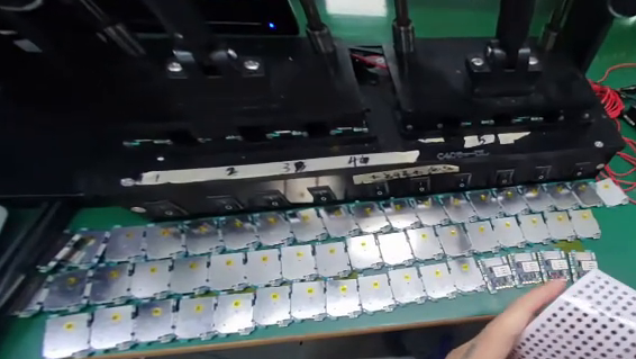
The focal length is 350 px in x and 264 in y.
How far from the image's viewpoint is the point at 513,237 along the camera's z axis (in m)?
0.241

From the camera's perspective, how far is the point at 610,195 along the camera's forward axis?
9.71 inches

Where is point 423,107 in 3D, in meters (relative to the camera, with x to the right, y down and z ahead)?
(0.070, -0.068, 0.267)

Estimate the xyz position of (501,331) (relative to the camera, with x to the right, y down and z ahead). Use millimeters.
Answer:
(72, 85, 128)

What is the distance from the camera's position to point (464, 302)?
21.8 centimetres

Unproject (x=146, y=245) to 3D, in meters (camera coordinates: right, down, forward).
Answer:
(-0.110, 0.064, 0.311)

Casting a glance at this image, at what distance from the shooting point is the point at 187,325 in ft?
0.849

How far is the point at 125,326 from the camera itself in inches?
10.62

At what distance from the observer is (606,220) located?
0.761 ft

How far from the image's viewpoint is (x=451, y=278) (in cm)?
23.1

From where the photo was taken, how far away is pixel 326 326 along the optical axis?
23.6cm

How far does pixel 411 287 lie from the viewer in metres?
0.234
